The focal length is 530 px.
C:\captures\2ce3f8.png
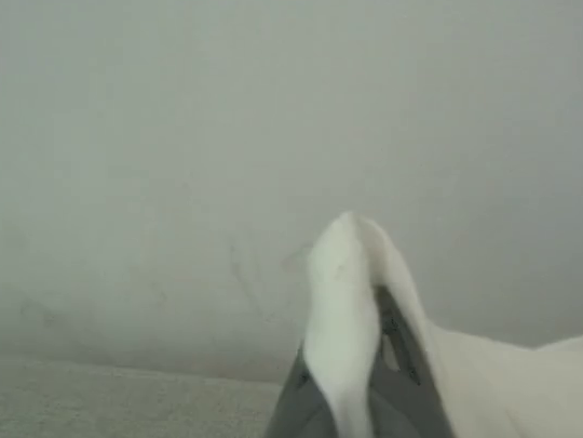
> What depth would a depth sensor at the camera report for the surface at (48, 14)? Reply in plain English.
Depth: 30.1cm.
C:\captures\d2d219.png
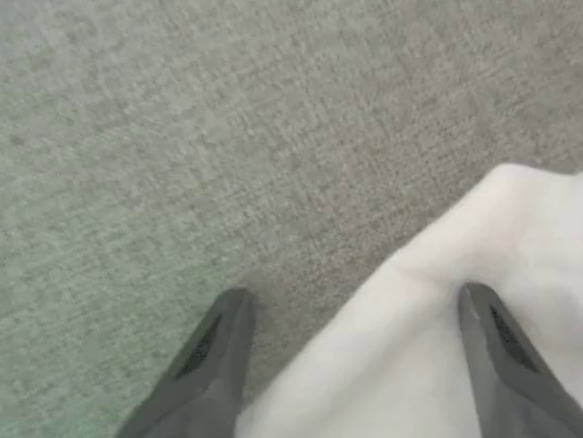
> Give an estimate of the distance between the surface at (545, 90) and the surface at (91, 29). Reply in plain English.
Somewhere around 8.8cm.
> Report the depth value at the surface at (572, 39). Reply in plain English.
About 9.6cm from the camera.
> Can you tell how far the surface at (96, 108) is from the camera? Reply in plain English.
Approximately 10.7cm.
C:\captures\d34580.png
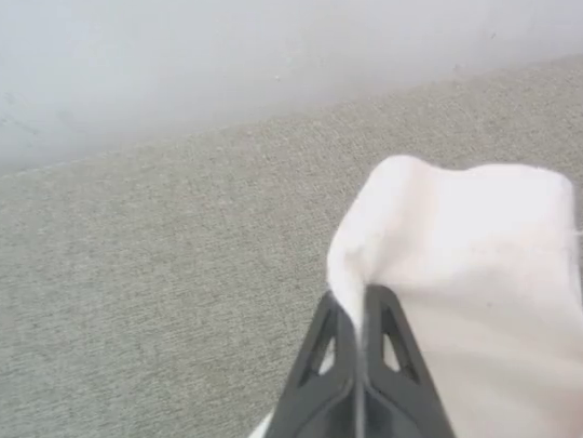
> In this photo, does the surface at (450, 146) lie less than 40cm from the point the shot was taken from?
yes
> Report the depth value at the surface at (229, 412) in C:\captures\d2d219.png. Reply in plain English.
The surface at (229, 412) in C:\captures\d2d219.png sits about 8.5cm away.
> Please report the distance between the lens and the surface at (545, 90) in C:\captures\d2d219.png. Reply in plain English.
The surface at (545, 90) in C:\captures\d2d219.png sits about 9.6cm away.
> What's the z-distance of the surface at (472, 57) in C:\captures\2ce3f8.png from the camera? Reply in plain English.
Its depth is about 25.1cm.
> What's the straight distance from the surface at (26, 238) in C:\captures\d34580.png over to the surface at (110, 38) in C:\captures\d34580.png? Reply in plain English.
About 15.8cm.
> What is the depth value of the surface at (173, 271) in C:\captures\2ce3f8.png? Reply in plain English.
The surface at (173, 271) in C:\captures\2ce3f8.png sits about 39.8cm away.
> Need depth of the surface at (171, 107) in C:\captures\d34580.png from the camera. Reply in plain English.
It's 39.9cm away.
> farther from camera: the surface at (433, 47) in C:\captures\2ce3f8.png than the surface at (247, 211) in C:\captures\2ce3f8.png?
no
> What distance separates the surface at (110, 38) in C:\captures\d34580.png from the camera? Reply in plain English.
35.3cm, roughly.
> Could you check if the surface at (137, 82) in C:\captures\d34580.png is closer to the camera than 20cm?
no
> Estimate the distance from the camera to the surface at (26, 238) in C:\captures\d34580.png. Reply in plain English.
Close to 25.1cm.
